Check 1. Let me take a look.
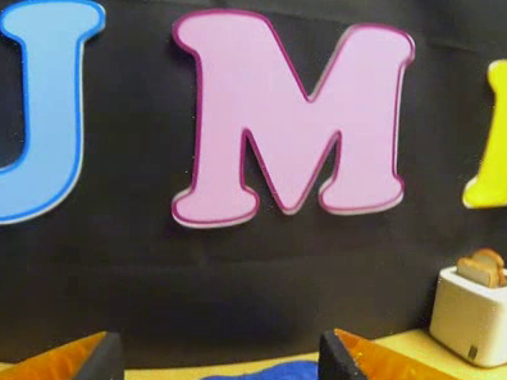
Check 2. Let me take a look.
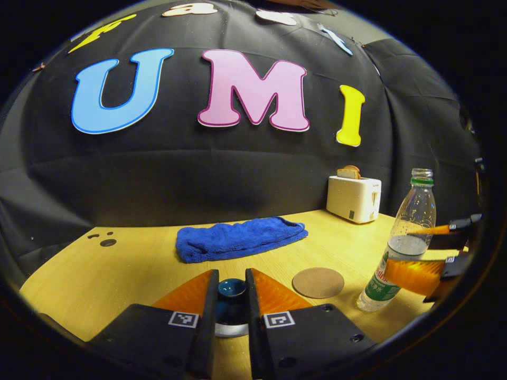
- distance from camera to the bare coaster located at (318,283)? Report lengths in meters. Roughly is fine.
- Its depth is about 0.25 m.
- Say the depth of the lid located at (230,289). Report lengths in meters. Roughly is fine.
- I'd say 0.11 m.
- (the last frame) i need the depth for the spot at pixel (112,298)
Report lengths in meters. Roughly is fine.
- 0.15 m.
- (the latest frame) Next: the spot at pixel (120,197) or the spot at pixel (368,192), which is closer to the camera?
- The spot at pixel (120,197) sits closer.
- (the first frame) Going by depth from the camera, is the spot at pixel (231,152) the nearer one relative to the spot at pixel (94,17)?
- Nope.
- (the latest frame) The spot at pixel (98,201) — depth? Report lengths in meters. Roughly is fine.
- About 0.37 m from the camera.
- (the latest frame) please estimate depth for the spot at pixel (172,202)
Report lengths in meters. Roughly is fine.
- Estimated at 0.47 m.
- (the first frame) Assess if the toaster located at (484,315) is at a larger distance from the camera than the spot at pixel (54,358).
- Yep.
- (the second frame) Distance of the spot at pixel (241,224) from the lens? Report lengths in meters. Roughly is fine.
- Estimated at 0.51 m.
